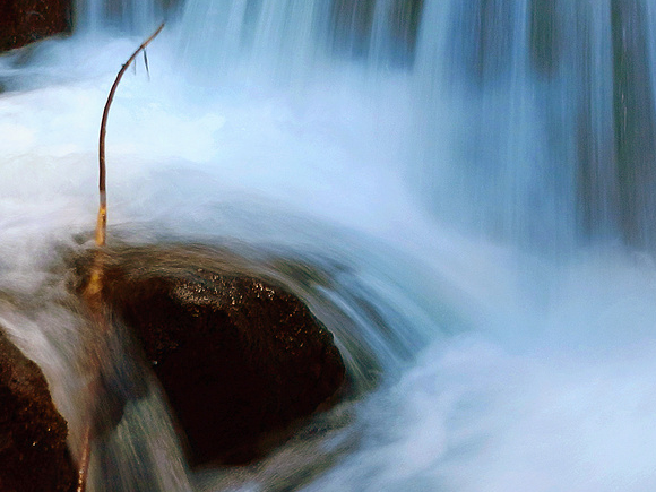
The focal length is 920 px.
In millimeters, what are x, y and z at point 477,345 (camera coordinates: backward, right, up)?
(-3127, 516, -333)

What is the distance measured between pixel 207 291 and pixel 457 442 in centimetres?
90

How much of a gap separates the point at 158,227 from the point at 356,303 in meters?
0.68

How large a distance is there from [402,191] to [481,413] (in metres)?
1.15

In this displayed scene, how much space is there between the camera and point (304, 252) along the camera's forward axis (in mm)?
3073

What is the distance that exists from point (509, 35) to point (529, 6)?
0.48 ft

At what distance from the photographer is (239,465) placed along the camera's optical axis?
2651 mm

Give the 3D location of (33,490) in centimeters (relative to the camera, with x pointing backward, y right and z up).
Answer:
(-215, -63, -52)

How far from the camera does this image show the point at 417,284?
127 inches

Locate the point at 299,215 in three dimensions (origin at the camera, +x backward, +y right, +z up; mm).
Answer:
(-3364, -96, 118)

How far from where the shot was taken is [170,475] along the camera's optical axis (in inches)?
97.9

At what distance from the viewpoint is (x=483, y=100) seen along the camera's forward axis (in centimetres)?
371

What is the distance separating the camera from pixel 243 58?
4.51m

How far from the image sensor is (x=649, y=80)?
10.9 ft

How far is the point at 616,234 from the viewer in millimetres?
3355

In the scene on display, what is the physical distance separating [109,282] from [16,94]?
7.39 feet

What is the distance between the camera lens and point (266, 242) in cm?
305
